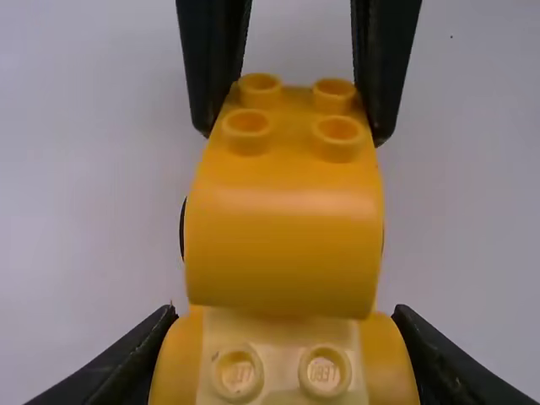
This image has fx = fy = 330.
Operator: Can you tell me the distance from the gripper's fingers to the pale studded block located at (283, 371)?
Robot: 3.5 centimeters
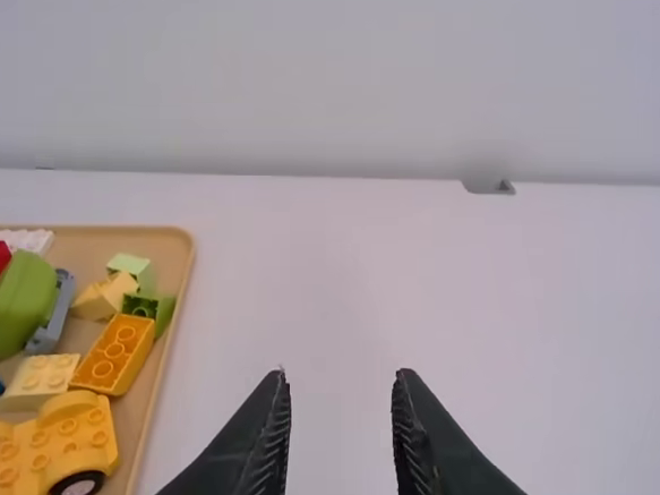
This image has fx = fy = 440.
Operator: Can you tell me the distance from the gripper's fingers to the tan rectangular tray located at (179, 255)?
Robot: 37.5 centimeters
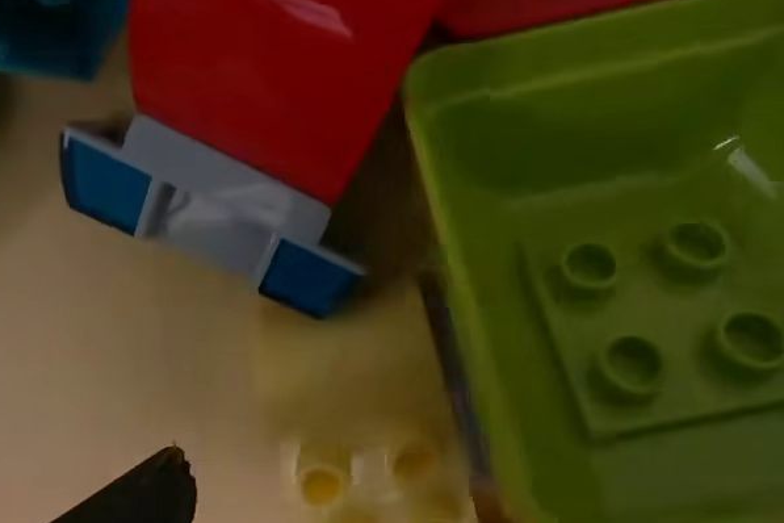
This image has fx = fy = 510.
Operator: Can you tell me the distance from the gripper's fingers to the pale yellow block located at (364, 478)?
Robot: 0.4 centimeters
